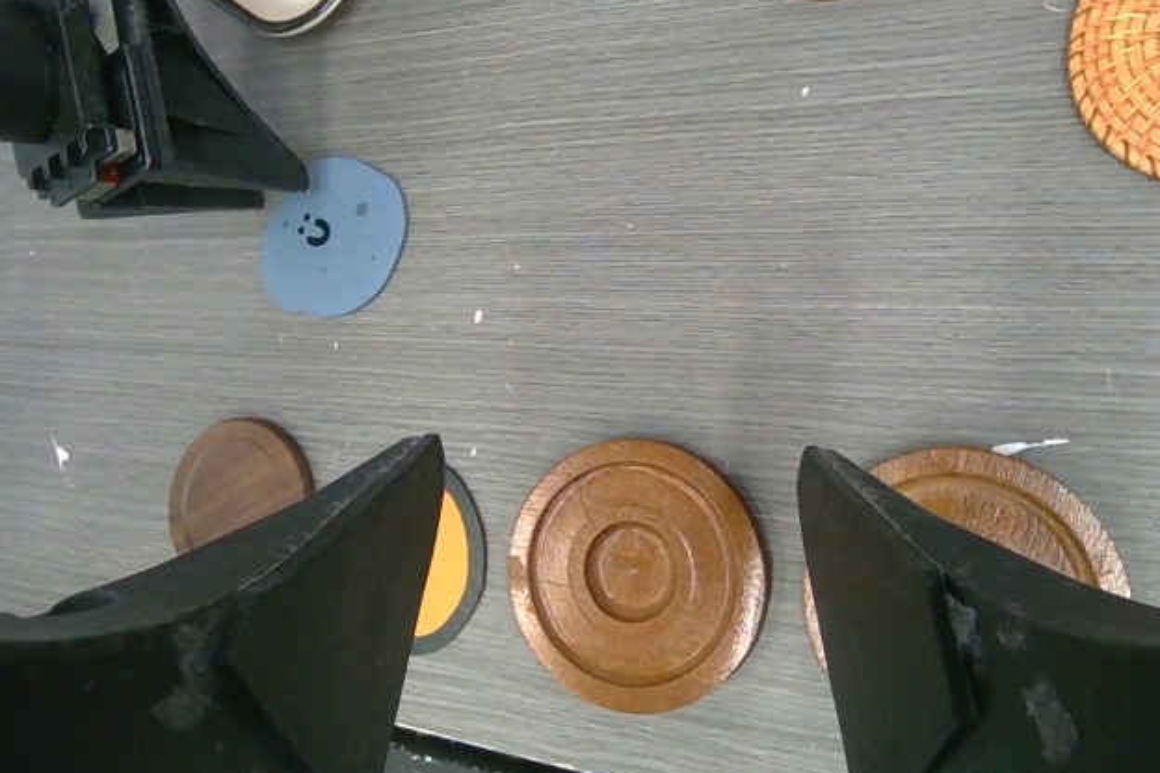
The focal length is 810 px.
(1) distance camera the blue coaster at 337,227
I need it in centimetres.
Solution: Approx. 40.3 centimetres.
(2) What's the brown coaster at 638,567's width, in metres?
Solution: Approx. 0.109 metres.
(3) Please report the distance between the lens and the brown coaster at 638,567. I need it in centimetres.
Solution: Approx. 33.0 centimetres.
